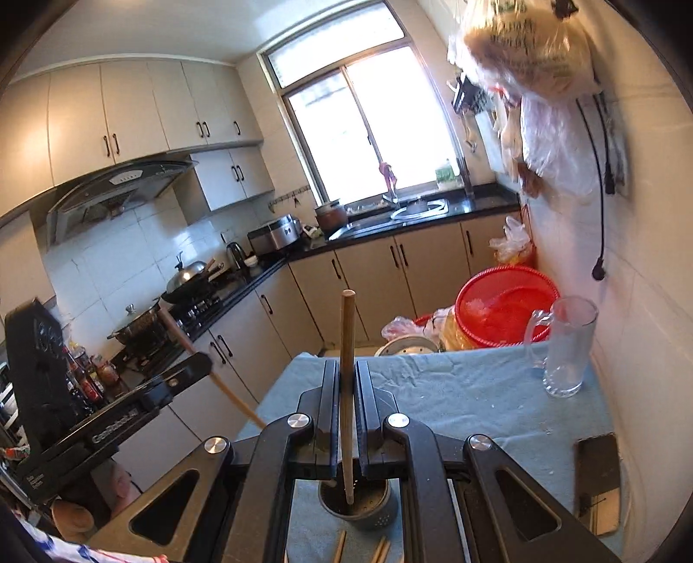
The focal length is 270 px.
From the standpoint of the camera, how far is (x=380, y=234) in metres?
1.390

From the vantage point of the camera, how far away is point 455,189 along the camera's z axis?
5.182ft

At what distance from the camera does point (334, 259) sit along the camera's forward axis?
156.9 centimetres

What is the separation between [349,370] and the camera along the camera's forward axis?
4.24 inches

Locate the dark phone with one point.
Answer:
(597, 481)

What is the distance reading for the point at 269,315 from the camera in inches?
58.86

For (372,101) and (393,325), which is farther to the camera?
(372,101)

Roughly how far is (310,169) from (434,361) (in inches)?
73.91

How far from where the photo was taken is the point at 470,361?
1.537ft

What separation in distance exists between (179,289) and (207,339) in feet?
1.178

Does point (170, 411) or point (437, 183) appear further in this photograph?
point (437, 183)

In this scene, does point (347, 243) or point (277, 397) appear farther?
point (347, 243)

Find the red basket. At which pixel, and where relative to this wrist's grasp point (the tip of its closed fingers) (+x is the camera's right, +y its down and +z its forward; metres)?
(507, 310), offset (0.549, -0.001, 0.634)

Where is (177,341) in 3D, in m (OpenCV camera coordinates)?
(-0.725, 0.186, 1.001)

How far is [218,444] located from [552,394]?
475mm

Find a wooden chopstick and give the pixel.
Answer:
[348, 368]

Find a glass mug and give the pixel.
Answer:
(563, 347)

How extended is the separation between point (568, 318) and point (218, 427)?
131.8cm

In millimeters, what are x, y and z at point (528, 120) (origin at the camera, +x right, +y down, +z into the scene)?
(378, -363, 345)

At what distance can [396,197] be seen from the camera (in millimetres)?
1740

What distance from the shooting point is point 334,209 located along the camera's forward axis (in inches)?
70.05
